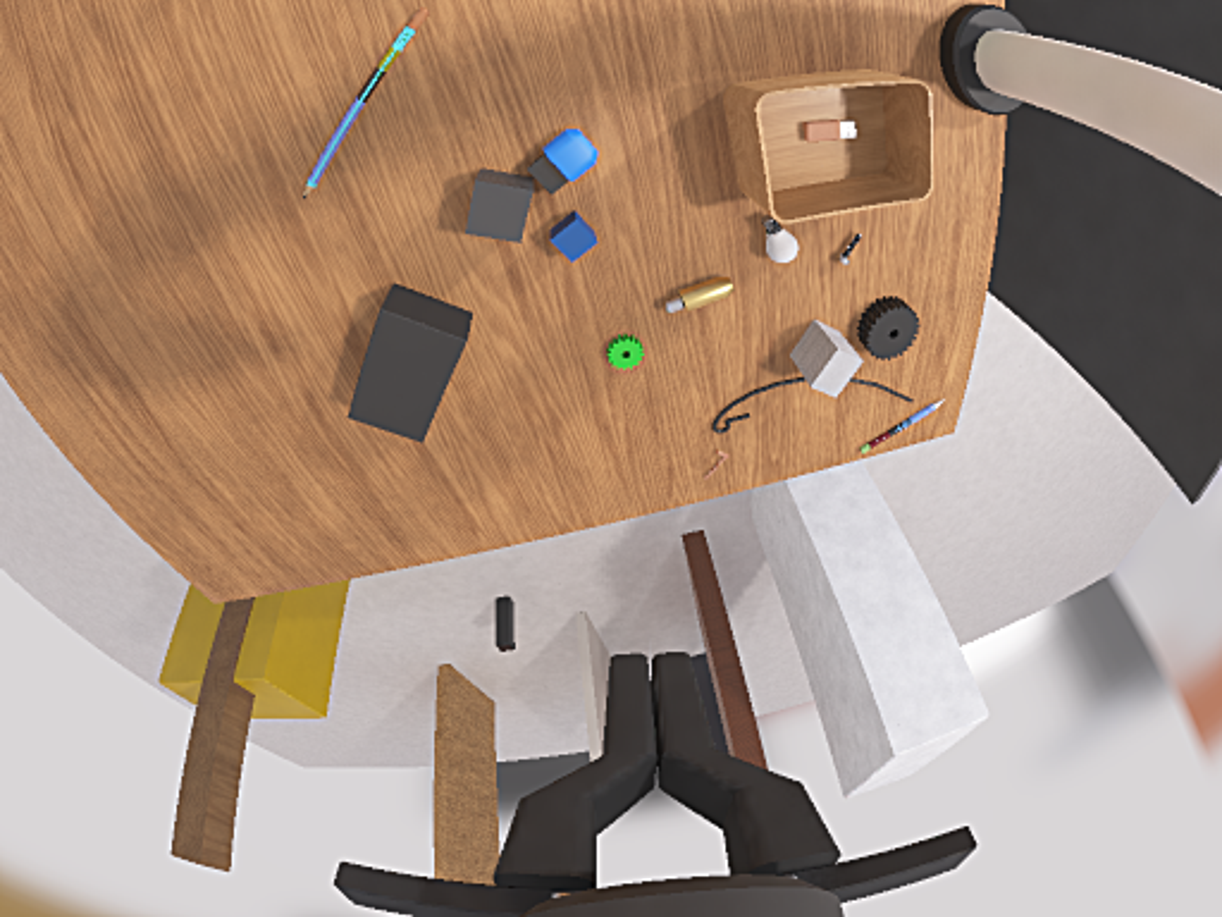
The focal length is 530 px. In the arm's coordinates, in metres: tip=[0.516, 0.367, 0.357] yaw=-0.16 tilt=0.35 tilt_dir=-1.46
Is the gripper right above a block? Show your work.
Block: pixel (574, 237)
Where the gripper would land: (575, 245)
Offset right in the image ≈ -0.001 m
Offset up in the image ≈ 0.006 m
Image right, in the arm's axes = (cos(yaw), sin(yaw)) = (cos(-0.16), sin(-0.16)) = (0.987, -0.159)
Image up, in the arm's axes = (-sin(yaw), cos(yaw)) = (0.159, 0.987)
Move = offset right × image right + offset up × image up = -0.001 × (0.987, -0.159) + 0.006 × (0.159, 0.987) = (0.000, 0.006) m
Target = tip + move = (0.516, 0.367) + (0.000, 0.006) = (0.516, 0.373) m
Distance to move = √(0.000² + 0.006²) = 0.006 m
Lined up (within 0.02 m)? 0.006 < 0.02, so yes
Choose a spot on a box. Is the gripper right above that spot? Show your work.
Box: pixel (409, 361)
Where the gripper would land: (575, 245)
Offset right in the image ≈ -0.121 m
Offset up in the image ≈ -0.066 m
Image right, in the arm's axes = (cos(yaw), sin(yaw)) = (cos(-0.16), sin(-0.16)) = (0.987, -0.159)
Image up, in the arm's axes = (-sin(yaw), cos(yaw)) = (0.159, 0.987)
Move = offset right × image right + offset up × image up = -0.121 × (0.987, -0.159) + (-0.066) × (0.159, 0.987) = (-0.130, -0.046) m
Target = tip + move = (0.516, 0.367) + (-0.130, -0.046) = (0.386, 0.321) m
Distance to move = √((-0.130)² + (-0.046)²) = 0.138 m
Lined up (within 0.02 m)? 0.138 ≥ 0.02, so no
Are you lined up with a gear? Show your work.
Gear: pixel (628, 349)
Where the gripper would land: (575, 245)
Offset right in the image ≈ 0.038 m
Offset up in the image ≈ -0.093 m
Image right, in the arm's axes = (cos(yaw), sin(yaw)) = (cos(-0.16), sin(-0.16)) = (0.987, -0.159)
Image up, in the arm's axes = (-sin(yaw), cos(yaw)) = (0.159, 0.987)
Move = offset right × image right + offset up × image up = 0.038 × (0.987, -0.159) + (-0.093) × (0.159, 0.987) = (0.023, -0.098) m
Target = tip + move = (0.516, 0.367) + (0.023, -0.098) = (0.539, 0.269) m
Distance to move = √(0.023² + (-0.098)²) = 0.101 m
Lined up (within 0.02 m)? 0.101 ≥ 0.02, so no
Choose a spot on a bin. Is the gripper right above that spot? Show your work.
Bin: pixel (831, 165)
Where the gripper would land: (575, 245)
Offset right in the image ≈ 0.183 m
Offset up in the image ≈ 0.057 m
Image right, in the arm's axes = (cos(yaw), sin(yaw)) = (cos(-0.16), sin(-0.16)) = (0.987, -0.159)
Image up, in the arm's axes = (-sin(yaw), cos(yaw)) = (0.159, 0.987)
Move = offset right × image right + offset up × image up = 0.183 × (0.987, -0.159) + 0.057 × (0.159, 0.987) = (0.190, 0.027) m
Target = tip + move = (0.516, 0.367) + (0.190, 0.027) = (0.706, 0.394) m
Distance to move = √(0.190² + 0.027²) = 0.192 m
Lined up (within 0.02 m)? 0.192 ≥ 0.02, so no
